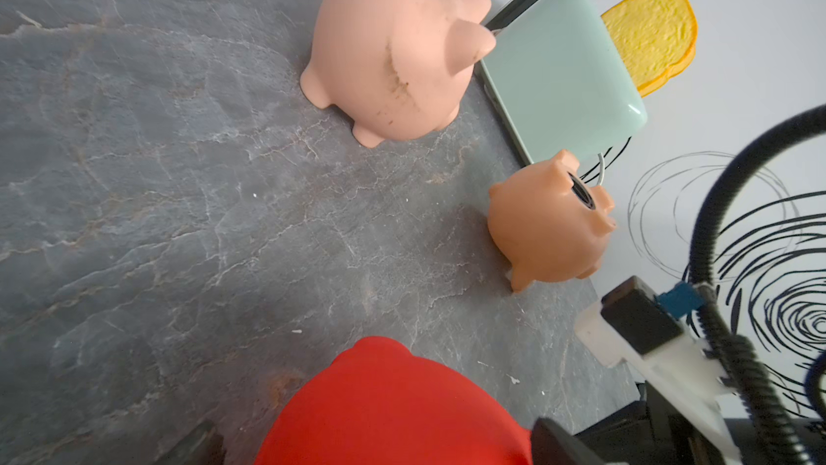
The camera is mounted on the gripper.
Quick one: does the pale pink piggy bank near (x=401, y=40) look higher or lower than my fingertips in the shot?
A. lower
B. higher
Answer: B.
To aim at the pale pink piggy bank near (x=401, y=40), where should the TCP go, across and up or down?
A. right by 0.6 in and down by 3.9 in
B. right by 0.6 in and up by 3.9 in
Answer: B.
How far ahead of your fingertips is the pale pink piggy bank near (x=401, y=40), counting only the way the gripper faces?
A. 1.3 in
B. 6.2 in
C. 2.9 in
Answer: B.
